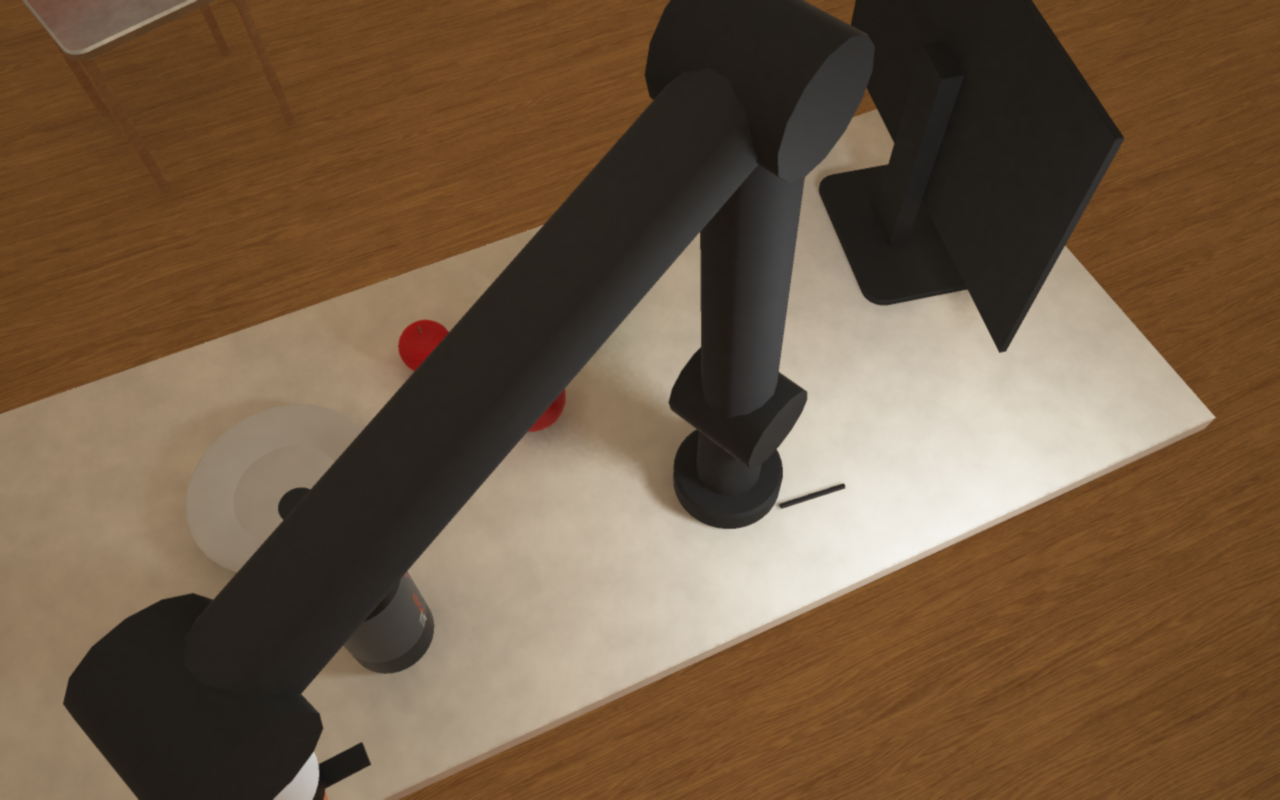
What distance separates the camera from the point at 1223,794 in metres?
1.805

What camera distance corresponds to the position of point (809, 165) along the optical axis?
589 mm

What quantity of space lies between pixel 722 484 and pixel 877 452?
205 millimetres

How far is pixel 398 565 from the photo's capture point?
1.747 ft

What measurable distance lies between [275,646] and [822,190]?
992 mm

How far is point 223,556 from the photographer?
3.403ft

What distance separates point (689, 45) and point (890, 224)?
741mm

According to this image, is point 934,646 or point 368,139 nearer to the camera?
point 934,646

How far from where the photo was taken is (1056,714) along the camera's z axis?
6.175 feet

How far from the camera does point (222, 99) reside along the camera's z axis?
278.2 centimetres

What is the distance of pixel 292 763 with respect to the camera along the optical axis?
21.58 inches

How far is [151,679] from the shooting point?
503mm

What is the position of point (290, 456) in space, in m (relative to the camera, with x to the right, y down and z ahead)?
(-0.398, 0.064, 1.114)

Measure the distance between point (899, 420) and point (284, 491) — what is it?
0.703m

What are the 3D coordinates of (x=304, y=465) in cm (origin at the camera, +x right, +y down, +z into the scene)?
(-38.0, 7.4, 110.8)

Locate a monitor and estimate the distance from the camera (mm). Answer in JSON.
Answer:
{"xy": [970, 157], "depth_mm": 1048}

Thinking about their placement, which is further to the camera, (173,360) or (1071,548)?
(1071,548)

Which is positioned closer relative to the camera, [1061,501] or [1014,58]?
[1014,58]
